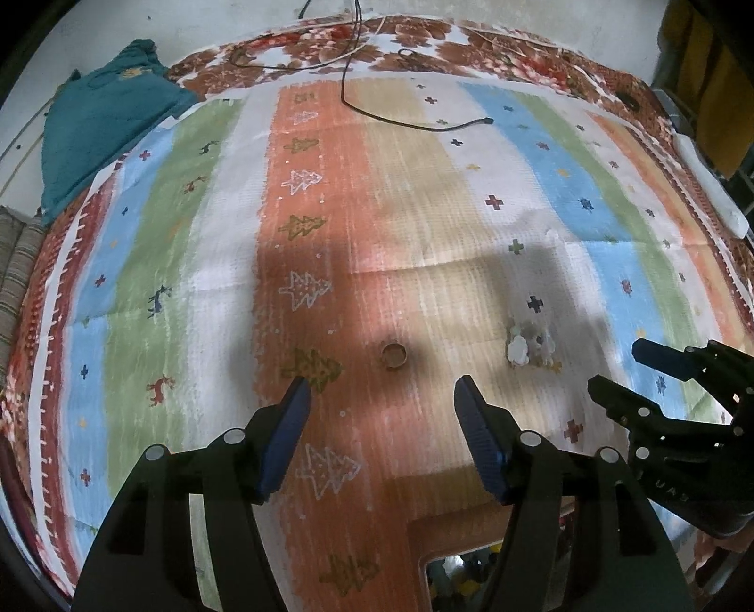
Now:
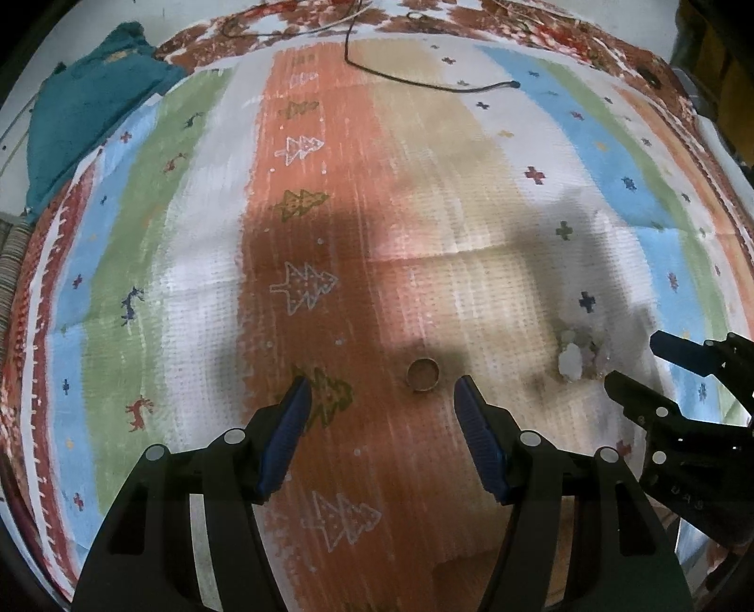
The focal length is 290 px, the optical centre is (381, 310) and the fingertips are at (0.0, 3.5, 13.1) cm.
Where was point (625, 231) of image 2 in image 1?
[574, 245]
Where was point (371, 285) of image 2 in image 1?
[357, 289]
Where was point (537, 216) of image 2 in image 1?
[493, 235]
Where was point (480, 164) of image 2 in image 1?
[448, 194]
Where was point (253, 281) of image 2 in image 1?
[266, 284]
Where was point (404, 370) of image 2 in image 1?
[380, 352]
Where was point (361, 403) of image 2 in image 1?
[347, 377]
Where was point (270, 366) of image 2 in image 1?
[277, 348]
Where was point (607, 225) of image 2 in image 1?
[557, 241]
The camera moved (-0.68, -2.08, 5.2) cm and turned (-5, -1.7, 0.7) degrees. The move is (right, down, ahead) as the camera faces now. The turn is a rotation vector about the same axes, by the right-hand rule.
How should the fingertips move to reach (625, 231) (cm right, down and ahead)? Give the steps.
Match in image 1: (574, 245)
Lens distortion: too large to triangulate
Estimated depth ≈ 18.3 cm
Right of the camera ≈ 21.7 cm
Down from the camera ≈ -7.0 cm
From the fingertips = (right, down, depth) - fingertips = (21.7, -7.0, 18.3) - (0.0, 3.5, 13.1) = (21.7, -10.5, 5.2) cm
Would the fingertips close on that exact spot? no
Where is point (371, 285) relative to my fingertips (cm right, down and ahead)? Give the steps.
Match in image 1: (357, 289)
Lens distortion: small
Without the rotation = (357, 289) rotated by (5, 1.7, -0.7) degrees = (365, 264)
Parallax in y = 264 - 285 = -21 px
Pixels from centre = 264 - 310 = -46 px
Depth = (focal length × move down - pixels from centre × move ahead) / parallax = (290 × (-2.08) - (-46) × 5.2) / (-21) = (-603.2 - (-239.2)) / (-21) = -364 / (-21) = 17.3 cm
Right of the camera = (x - centre x) × depth / focal length = (371 - 381) × 17.3 / 290 = -0.6 cm
Down from the camera = (y - centre y) × depth / focal length = (285 - 310) × 17.3 / 290 = -1.5 cm
From the fingertips = (right, down, depth) - fingertips = (-0.6, -1.5, 17.3) - (0.0, 3.5, 13.1) = (-0.6, -5.0, 4.2) cm
Would the fingertips close on that exact spot? no
